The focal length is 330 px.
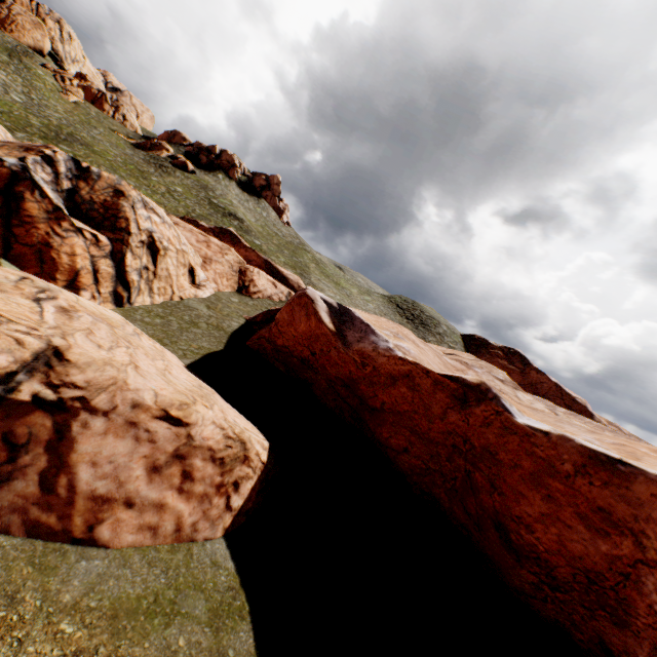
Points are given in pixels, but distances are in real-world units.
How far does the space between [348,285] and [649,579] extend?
5120 cm

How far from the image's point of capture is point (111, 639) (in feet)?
22.9

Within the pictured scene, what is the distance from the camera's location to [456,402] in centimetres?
1398

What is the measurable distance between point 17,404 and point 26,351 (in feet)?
4.61

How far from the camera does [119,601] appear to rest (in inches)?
299

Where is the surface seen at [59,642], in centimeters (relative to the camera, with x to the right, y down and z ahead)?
(-540, 628, 658)

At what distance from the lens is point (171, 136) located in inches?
2741

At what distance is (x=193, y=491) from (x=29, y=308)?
7599 mm

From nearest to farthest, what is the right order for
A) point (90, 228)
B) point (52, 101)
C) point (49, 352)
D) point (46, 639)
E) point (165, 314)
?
point (46, 639) → point (49, 352) → point (90, 228) → point (165, 314) → point (52, 101)

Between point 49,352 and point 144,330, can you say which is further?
point 144,330

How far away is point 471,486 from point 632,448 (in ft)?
22.2

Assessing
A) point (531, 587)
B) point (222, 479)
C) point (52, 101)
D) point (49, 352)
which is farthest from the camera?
point (52, 101)

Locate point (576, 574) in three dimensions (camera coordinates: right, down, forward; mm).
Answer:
(8467, 8397, 11219)

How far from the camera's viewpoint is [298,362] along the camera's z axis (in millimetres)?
19891

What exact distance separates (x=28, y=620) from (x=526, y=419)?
14833 mm

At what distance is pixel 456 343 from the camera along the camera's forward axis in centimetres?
5772

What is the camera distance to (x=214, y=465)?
34.8 ft

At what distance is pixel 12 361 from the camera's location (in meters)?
8.48

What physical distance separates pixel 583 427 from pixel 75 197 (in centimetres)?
2999

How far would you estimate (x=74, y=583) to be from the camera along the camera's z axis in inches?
294

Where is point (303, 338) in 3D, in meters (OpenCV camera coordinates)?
(-1.45, 0.56, 19.00)

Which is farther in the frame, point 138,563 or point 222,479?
point 222,479

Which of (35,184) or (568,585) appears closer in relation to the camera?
(568,585)
